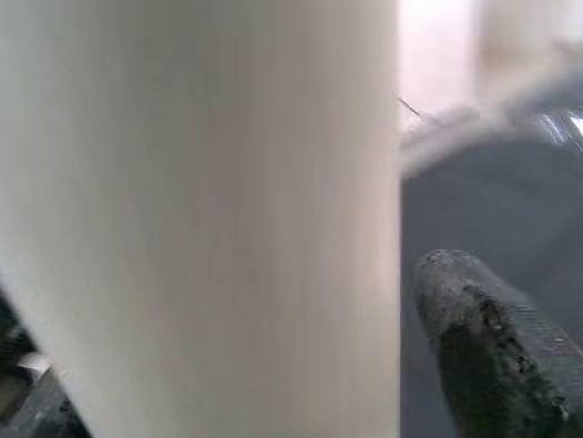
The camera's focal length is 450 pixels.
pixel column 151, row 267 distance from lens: 53 mm
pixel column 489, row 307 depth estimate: 71 mm
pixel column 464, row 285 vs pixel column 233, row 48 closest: pixel column 233, row 48
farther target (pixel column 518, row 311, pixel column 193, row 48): pixel column 518, row 311
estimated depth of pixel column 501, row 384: 65 mm
